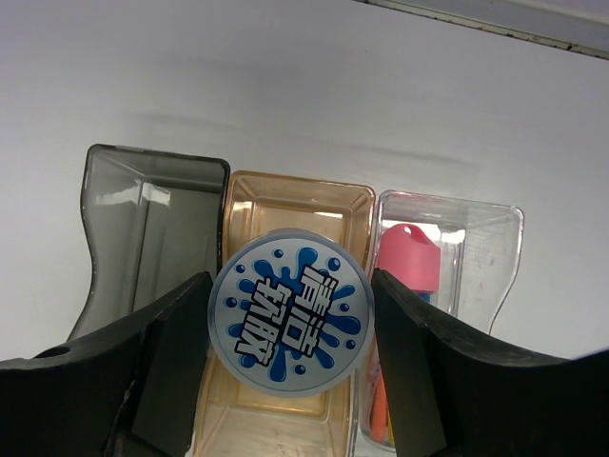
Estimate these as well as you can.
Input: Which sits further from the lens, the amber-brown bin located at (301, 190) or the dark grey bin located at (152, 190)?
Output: dark grey bin
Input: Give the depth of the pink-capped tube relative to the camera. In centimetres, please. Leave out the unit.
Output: 23
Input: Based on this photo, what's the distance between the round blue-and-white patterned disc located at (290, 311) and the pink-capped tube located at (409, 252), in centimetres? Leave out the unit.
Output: 11
